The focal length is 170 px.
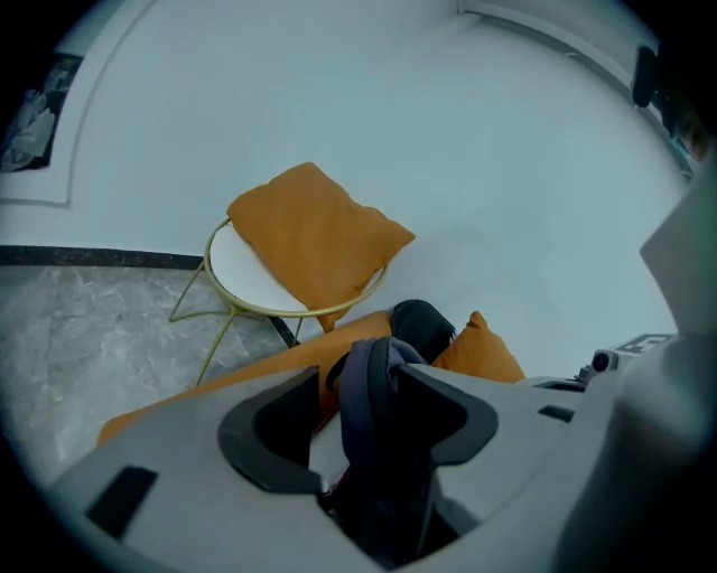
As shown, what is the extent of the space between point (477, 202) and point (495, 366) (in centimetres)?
50.4

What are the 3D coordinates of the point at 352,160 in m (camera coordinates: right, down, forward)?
(-0.026, -0.524, 0.608)

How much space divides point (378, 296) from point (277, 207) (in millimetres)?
447

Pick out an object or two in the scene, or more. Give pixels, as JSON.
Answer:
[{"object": "wide strap", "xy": [368, 381]}]

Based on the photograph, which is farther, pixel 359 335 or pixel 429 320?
pixel 429 320

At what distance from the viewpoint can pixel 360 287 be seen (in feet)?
1.374

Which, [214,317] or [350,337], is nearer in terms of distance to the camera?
[350,337]

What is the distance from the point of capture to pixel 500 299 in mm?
453

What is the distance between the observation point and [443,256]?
527mm

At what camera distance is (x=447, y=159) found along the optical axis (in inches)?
18.92

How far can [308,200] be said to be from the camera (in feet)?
1.501

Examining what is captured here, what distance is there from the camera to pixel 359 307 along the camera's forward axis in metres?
0.656

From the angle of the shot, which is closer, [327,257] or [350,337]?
[350,337]

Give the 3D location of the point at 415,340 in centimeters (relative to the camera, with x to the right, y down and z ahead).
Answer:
(16.9, 16.4, 48.0)

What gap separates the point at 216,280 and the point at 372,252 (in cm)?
37.6

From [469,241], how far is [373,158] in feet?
1.578

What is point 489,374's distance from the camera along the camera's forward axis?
1.000ft

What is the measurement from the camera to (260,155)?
1.870 feet
